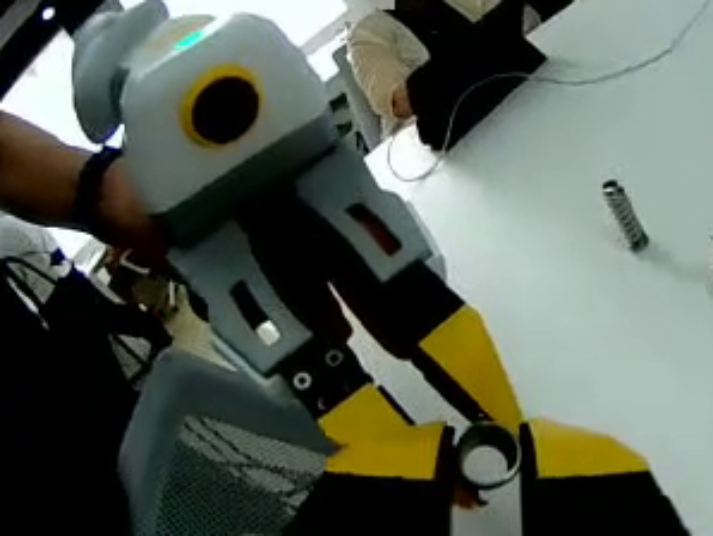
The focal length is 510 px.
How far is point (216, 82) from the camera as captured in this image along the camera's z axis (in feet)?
0.46

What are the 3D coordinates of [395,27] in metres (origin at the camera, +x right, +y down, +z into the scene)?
(0.079, -0.600, 1.165)

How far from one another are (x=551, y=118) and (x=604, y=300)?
31.0cm

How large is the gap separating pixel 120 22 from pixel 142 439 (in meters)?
0.25

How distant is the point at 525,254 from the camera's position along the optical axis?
1.320ft

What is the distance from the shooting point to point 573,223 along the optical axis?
0.39 m

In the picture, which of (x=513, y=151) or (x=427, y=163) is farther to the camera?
(x=427, y=163)

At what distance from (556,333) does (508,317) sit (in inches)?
1.97

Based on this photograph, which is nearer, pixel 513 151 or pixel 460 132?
pixel 513 151

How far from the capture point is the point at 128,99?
0.454 ft

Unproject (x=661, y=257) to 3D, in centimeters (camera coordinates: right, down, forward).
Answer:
(20.4, -0.2, 29.6)

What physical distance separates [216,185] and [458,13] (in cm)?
123.4

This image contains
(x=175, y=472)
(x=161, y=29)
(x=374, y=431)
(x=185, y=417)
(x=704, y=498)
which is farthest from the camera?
(x=185, y=417)

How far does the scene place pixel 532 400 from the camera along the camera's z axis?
0.30m

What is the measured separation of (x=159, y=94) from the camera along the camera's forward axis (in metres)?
0.14

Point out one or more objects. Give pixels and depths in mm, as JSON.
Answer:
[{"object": "spring", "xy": [484, 458], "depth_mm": 112}]

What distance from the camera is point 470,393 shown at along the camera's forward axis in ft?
0.45

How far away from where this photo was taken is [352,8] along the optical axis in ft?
13.55
